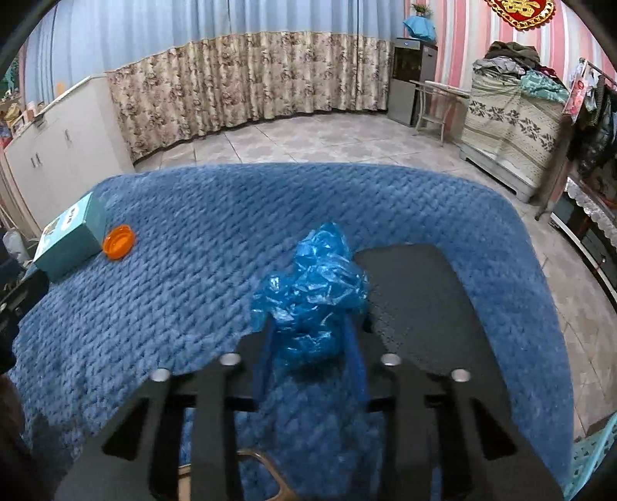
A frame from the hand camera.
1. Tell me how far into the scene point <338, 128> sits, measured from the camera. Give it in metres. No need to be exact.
The camera is 1.91 m from point <338, 128>.
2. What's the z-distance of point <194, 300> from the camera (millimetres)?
Close to 177 mm.
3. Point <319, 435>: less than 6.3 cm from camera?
no
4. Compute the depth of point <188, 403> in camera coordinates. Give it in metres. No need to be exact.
About 0.06 m from the camera.
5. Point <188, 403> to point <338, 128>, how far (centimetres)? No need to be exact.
~220 cm
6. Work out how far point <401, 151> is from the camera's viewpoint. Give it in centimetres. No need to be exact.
It's about 160 cm away.
